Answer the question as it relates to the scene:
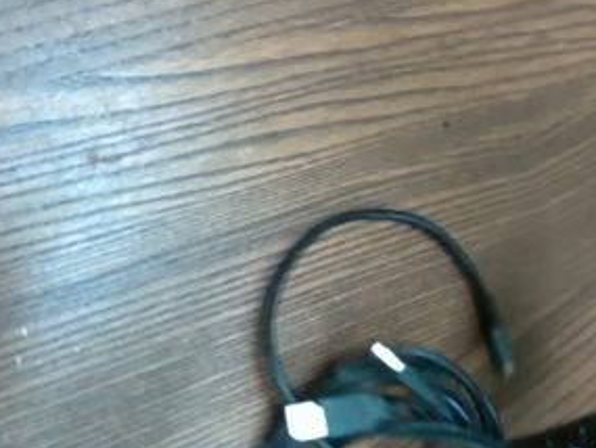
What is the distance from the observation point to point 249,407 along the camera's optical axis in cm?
28.6

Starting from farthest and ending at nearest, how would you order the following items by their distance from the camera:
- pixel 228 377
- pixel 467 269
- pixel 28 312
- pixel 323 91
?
pixel 467 269
pixel 323 91
pixel 228 377
pixel 28 312

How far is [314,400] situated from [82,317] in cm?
10.2

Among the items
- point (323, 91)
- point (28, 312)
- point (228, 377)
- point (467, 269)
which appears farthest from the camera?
point (467, 269)

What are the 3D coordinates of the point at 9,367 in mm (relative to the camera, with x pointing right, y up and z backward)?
(-104, -52, -251)

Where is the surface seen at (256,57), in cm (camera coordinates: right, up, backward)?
(-1.7, 7.0, -29.6)

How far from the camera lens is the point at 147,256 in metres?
0.27

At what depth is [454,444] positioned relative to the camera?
0.33m

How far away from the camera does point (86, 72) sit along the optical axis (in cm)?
26.8

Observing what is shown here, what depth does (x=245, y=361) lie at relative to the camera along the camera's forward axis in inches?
11.30

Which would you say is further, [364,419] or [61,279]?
[364,419]

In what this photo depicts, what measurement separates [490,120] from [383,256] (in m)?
0.10

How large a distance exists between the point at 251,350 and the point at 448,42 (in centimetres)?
17.8

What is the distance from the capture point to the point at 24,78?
25.9cm

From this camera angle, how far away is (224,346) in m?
0.28

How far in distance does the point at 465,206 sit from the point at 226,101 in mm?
129

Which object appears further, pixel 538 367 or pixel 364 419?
pixel 538 367

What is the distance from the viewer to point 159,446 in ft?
0.89

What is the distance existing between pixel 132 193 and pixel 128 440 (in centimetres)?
9.7

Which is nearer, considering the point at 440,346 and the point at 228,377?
the point at 228,377

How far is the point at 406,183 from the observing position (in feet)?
1.06

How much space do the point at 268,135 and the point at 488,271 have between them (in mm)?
133

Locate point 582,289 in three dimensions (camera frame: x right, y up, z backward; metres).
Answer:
(0.159, -0.037, -0.367)
